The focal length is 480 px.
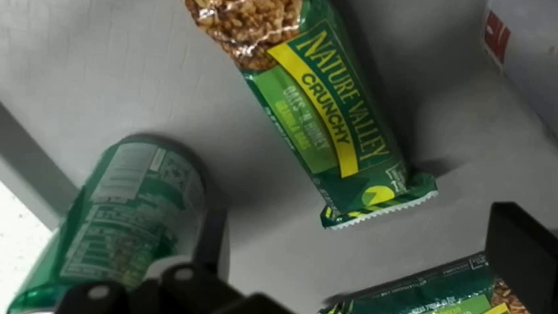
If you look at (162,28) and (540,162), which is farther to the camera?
(540,162)

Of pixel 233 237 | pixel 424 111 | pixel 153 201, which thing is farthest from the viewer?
pixel 233 237

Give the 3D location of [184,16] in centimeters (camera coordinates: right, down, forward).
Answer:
(-3.9, -5.7, 19.8)

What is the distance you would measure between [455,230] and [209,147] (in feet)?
0.44

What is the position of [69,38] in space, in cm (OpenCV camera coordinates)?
(-9.0, -5.1, 20.6)

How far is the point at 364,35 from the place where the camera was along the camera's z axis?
19.7cm

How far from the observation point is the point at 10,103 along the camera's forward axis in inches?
8.93

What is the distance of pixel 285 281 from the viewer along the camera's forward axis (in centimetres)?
28.5

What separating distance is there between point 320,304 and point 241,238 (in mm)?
70

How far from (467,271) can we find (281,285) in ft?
0.34

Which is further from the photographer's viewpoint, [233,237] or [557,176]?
[233,237]

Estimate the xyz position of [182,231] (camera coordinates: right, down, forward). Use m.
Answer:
(-0.040, 0.031, 0.198)

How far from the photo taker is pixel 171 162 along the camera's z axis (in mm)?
218

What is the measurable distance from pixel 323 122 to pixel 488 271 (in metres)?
0.12

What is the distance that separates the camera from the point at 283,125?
0.20m

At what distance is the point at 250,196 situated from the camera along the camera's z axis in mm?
250

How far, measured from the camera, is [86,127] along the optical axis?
0.23m

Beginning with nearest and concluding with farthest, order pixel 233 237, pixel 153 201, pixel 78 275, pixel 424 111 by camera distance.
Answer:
pixel 78 275 < pixel 153 201 < pixel 424 111 < pixel 233 237

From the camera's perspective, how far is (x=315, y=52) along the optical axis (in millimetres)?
179

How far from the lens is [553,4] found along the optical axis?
13.9 cm

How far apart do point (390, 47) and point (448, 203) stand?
0.09 meters

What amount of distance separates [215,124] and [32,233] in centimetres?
14.1
